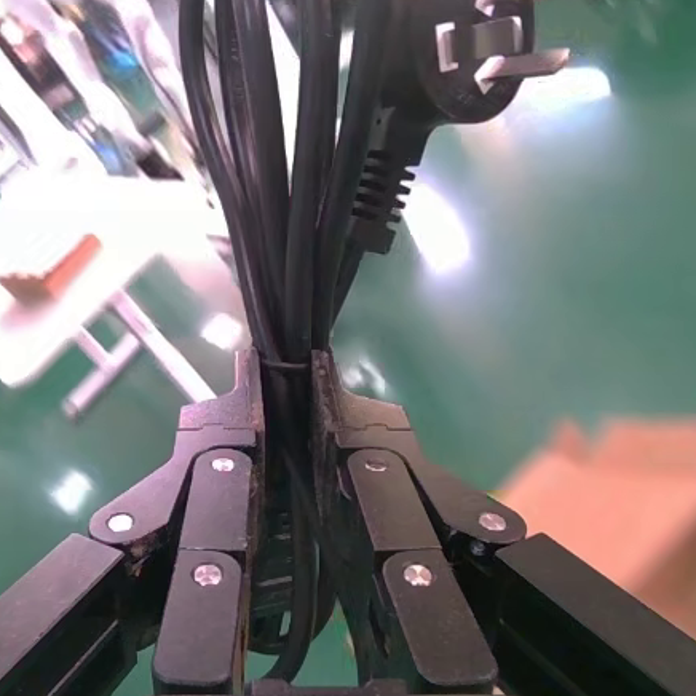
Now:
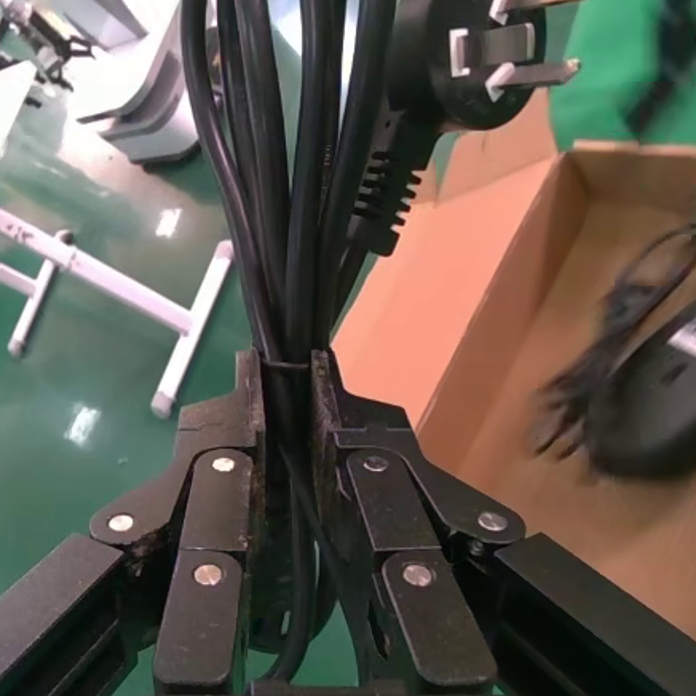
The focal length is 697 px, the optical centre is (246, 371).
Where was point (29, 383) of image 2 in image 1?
[69, 446]
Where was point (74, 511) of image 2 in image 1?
hidden
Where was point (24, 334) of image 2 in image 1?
[84, 402]
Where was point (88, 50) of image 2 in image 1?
hidden
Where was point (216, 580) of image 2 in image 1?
on the gripper
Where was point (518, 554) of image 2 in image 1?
on the gripper
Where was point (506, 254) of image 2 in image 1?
[651, 548]
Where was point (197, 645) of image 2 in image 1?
on the gripper
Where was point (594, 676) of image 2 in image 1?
on the gripper
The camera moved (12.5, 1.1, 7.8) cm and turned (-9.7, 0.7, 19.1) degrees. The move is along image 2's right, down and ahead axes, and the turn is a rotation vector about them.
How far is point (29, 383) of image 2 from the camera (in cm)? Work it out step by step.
Match in image 1: (69, 446)
Lens distortion: small
With the camera's turn undone = (69, 446) rotated by (9.7, -0.7, -19.1) degrees = (77, 385)
Shift in x = 77 − 29 = 48 px
Pixels from centre = 77 − 246 = -169 px
Depth = (focal length × move right − pixels from centre × move ahead) ÷ shift = (697 × 12.5 − (-169) × 7.8) ÷ 48 = (8712.5 − (-1318.2)) ÷ 48 = 10030.7 ÷ 48 = 209.0 cm
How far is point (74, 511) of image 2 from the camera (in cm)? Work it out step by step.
Match in image 1: hidden, so can't triangulate
Estimated depth ≈ 170.5 cm
